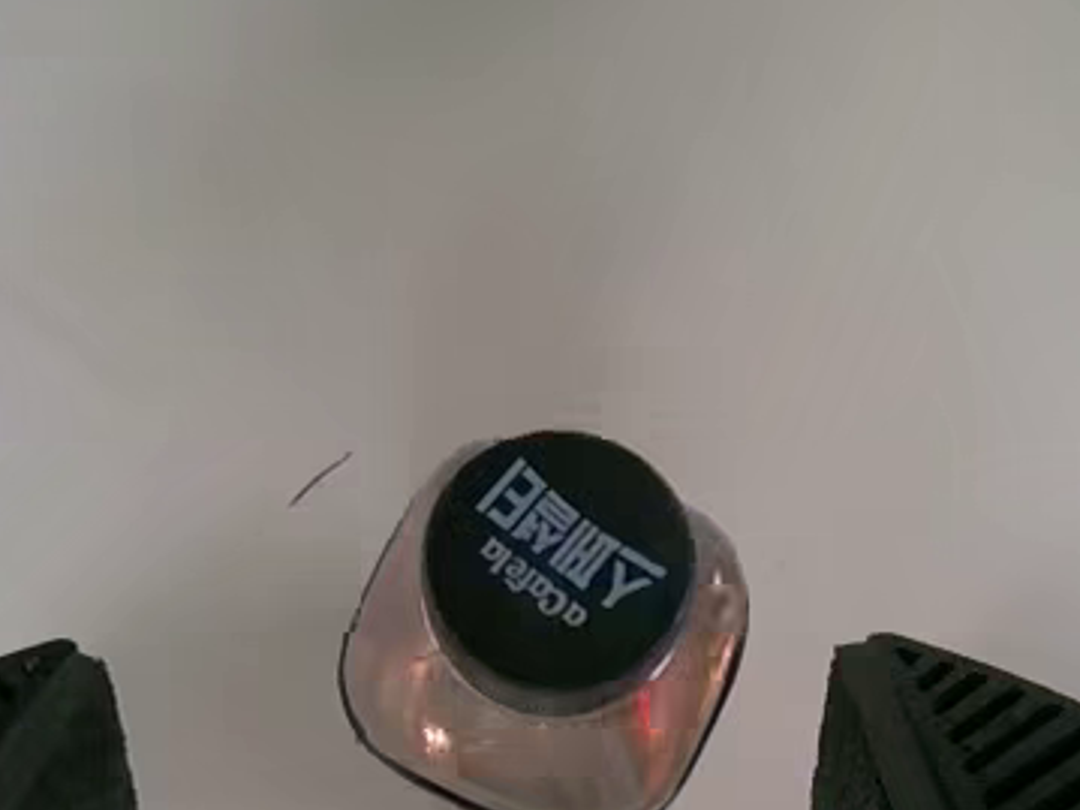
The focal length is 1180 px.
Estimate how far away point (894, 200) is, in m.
0.368
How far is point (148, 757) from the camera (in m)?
0.313
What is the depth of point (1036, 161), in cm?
37.5
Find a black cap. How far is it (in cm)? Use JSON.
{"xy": [558, 537], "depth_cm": 15.7}
